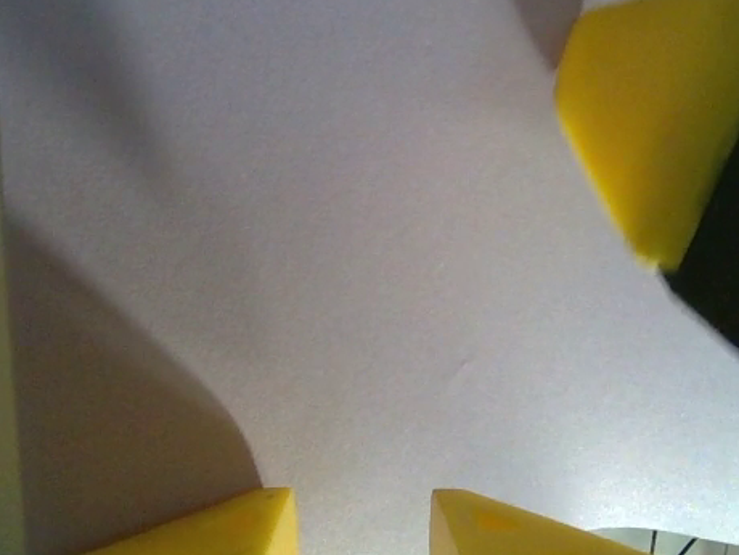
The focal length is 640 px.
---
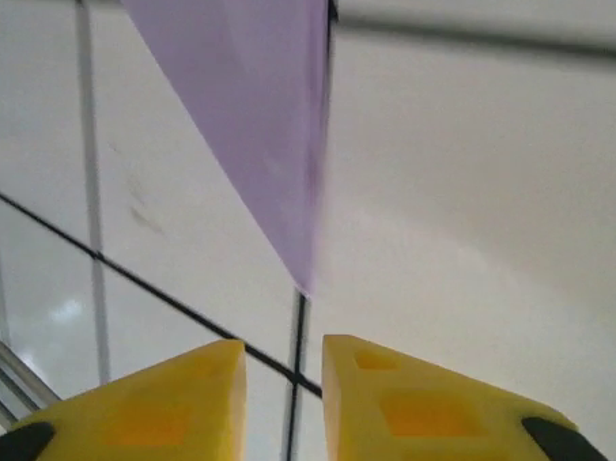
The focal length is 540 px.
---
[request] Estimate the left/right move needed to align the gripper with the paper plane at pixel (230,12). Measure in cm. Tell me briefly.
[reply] Approximately 1.3 cm left.
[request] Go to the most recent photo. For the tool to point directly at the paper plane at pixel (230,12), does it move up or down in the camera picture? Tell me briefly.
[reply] Move up in the image.
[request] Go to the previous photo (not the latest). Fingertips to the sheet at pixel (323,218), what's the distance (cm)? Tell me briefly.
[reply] Close to 4.4 cm.
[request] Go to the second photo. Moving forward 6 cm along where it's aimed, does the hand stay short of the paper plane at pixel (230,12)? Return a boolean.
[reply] true
